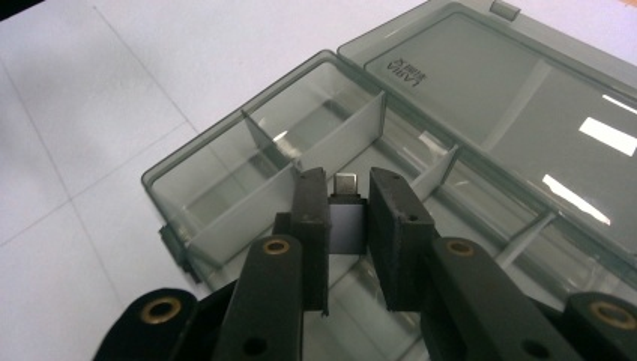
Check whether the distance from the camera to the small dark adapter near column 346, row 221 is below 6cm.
no
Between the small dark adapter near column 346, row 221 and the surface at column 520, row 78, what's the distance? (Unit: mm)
196
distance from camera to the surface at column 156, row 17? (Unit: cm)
29.9
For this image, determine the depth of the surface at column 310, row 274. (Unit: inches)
3.0
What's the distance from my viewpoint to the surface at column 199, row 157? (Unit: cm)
22.0
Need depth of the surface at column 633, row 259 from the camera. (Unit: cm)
12.0
